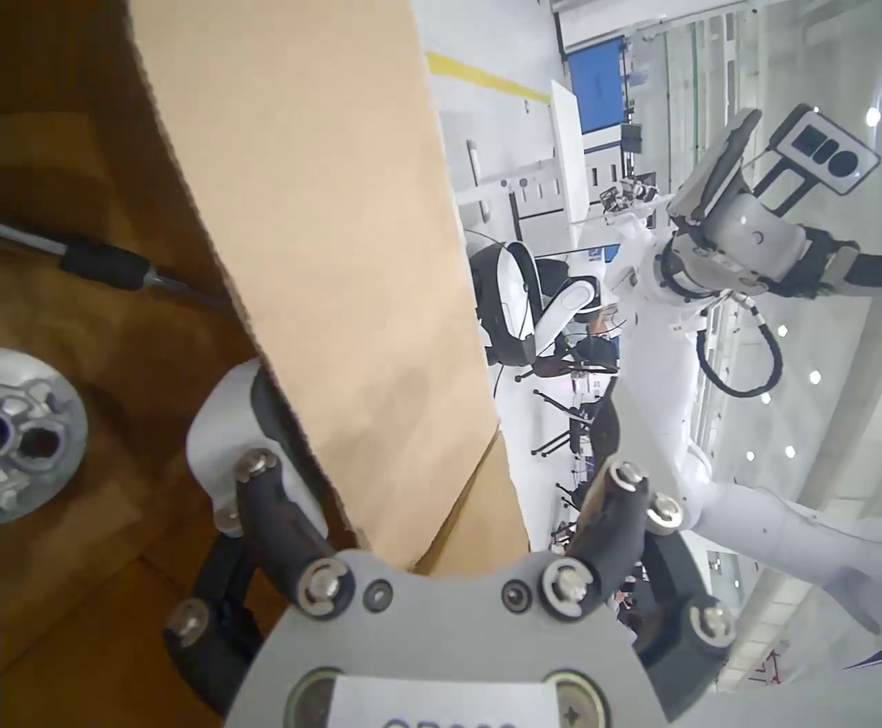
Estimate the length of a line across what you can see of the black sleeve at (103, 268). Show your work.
Physical size ≈ 1.8 cm
Edge pixels: (100, 282), (111, 245)
Size in the image = √((111 - 100)² + (282 - 245)²) = 39 px
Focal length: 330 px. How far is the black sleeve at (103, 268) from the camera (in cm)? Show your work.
Depth = focal length × physical size / size in the image = 330 × 1.8 / 39 = 15.2 cm
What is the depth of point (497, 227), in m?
2.425
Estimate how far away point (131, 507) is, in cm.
16.6
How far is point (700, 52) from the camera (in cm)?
492.1
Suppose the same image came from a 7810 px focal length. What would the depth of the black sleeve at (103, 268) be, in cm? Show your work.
Depth = focal length × physical size / size in the image = 7810 × 1.8 / 39 = 360.5 cm
